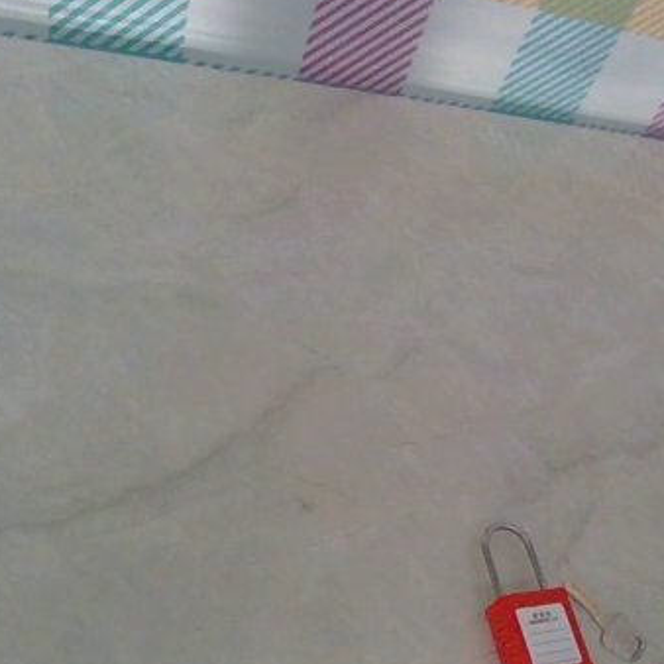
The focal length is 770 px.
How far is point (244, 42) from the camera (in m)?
0.556
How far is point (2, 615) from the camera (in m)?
0.306
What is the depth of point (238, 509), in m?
0.367
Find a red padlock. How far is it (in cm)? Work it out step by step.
Pixel: (543, 653)
Endpoints: (488, 618), (569, 593)
Span in the image = √((569 − 488)² + (618 − 593)²) = 85 px
Actual span ≈ 4.3 cm
Distance from the camera = focal length × actual span ÷ span in the image = 770 × 4.3 ÷ 85 = 39.0 cm
